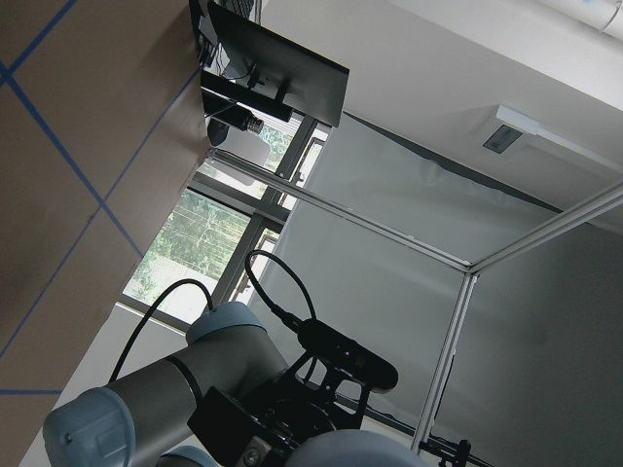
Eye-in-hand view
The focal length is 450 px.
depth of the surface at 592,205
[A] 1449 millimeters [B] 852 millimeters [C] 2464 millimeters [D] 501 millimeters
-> [B] 852 millimeters
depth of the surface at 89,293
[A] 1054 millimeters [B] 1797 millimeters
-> [A] 1054 millimeters
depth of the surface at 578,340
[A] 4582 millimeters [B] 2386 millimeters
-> [B] 2386 millimeters
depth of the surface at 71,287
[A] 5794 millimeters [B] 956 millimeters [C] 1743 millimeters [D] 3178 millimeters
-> [B] 956 millimeters
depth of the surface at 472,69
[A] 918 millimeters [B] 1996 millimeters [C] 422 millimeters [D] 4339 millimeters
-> [B] 1996 millimeters
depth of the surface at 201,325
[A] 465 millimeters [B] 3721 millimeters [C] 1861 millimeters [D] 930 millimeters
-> [A] 465 millimeters
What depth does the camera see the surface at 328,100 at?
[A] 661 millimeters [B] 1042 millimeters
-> [B] 1042 millimeters
